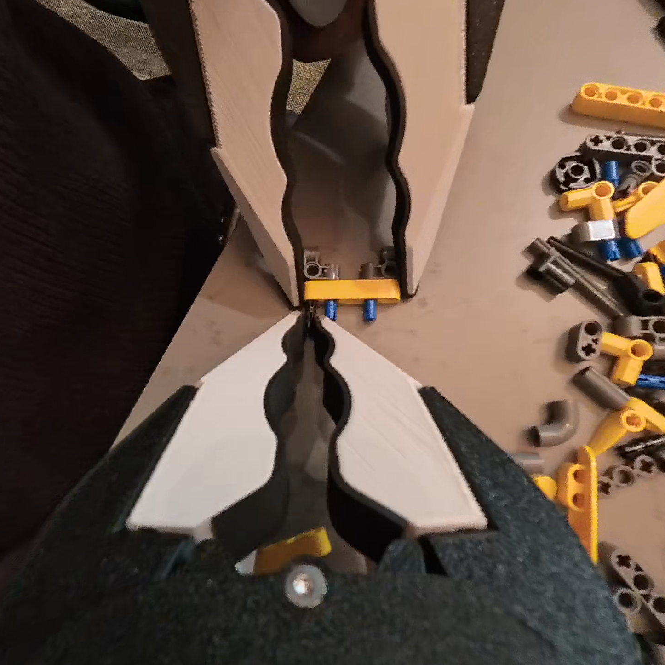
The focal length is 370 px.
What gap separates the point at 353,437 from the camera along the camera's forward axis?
8.1 centimetres

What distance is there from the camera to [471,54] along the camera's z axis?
11.2cm

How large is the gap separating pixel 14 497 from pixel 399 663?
0.241m

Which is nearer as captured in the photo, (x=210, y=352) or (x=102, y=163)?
(x=210, y=352)

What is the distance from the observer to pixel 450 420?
0.086 meters

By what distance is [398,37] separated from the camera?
110 millimetres

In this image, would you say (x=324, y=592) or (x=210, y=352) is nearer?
(x=324, y=592)

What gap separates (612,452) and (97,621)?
0.529 ft

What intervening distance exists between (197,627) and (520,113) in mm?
209

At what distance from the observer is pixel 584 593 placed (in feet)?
0.181

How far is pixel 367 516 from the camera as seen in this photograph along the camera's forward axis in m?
0.068

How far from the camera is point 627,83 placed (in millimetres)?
171

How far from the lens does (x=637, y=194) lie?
153 mm

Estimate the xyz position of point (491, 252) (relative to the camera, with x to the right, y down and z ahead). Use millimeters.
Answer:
(65, -32, 160)

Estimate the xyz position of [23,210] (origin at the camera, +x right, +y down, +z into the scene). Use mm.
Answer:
(-138, -53, 161)

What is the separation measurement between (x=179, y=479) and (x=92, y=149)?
20.1 centimetres

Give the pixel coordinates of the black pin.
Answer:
(310,309)

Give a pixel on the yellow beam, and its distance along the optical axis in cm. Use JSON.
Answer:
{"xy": [351, 291], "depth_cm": 15.3}
